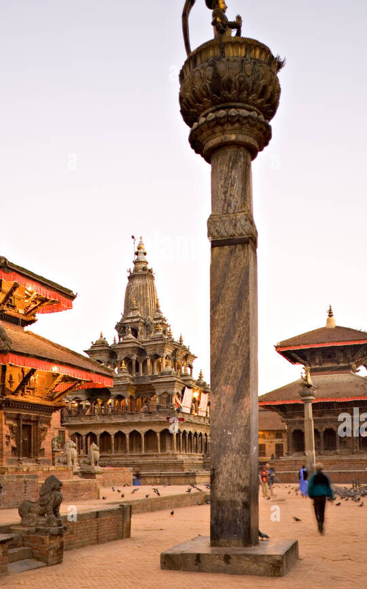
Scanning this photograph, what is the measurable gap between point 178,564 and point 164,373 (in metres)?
46.8

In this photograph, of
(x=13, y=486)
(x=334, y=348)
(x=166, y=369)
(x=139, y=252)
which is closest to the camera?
(x=13, y=486)

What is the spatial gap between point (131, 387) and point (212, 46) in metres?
49.1

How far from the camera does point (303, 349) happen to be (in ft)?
152

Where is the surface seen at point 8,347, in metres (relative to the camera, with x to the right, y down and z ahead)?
(-6.72, 2.04, 23.44)

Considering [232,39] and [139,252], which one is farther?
[139,252]

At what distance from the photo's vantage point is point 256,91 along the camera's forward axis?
31.3ft

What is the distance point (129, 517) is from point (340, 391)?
2936 centimetres

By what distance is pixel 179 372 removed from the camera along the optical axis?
206 ft

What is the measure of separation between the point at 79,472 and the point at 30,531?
1842cm

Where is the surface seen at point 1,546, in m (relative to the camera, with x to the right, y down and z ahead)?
(-2.64, 3.65, 8.93)

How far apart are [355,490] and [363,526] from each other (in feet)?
46.0

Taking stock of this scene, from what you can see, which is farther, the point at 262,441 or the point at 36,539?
the point at 262,441

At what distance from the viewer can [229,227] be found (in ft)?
30.7

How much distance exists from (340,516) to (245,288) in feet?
38.1

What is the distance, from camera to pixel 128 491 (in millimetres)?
27472

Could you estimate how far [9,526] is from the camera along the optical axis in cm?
1040

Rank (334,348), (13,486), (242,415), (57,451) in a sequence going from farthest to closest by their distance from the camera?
(334,348), (57,451), (13,486), (242,415)

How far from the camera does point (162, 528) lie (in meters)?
15.6

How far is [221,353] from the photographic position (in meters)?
9.19

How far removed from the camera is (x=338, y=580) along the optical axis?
8230 millimetres

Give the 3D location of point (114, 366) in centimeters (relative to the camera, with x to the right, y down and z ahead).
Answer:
(-681, 707, 6013)

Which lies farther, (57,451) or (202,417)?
(202,417)
